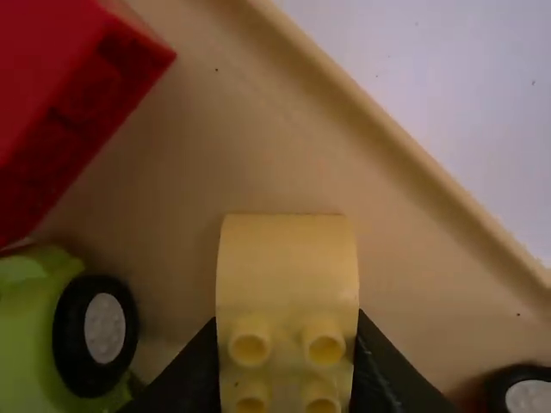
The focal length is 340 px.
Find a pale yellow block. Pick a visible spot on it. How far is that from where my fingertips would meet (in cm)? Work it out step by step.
Where the fingertips would meet: at (284, 331), depth ≈ 9.5 cm
Pale yellow block: at (287, 284), depth ≈ 7.6 cm
Ahead = object depth − fingertip depth = 7.6 − 9.5 = -1.9 cm
Right of the fingertips ≈ 0.1 cm
Down from the fingertips ≈ -1.8 cm
Distance = √(ahead² + right² + down²) = √((-1.9)² + 0.1² + (-1.8)²) = 2.6 cm
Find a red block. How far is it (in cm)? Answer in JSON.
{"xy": [81, 60], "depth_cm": 5.3}
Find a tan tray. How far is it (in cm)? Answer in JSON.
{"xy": [255, 125], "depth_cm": 8.3}
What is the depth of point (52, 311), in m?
0.074
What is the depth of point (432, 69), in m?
0.081
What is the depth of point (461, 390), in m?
0.104
